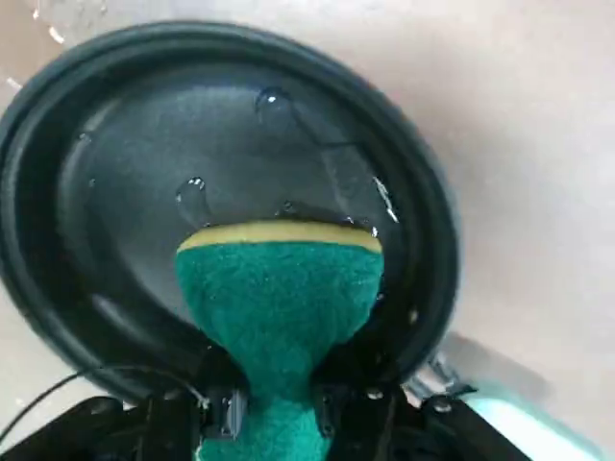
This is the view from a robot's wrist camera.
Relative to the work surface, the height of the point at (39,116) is 1 inch.
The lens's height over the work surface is 5 inches.
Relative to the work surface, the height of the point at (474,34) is 0 inches.
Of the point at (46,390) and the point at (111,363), the point at (111,363) is higher.
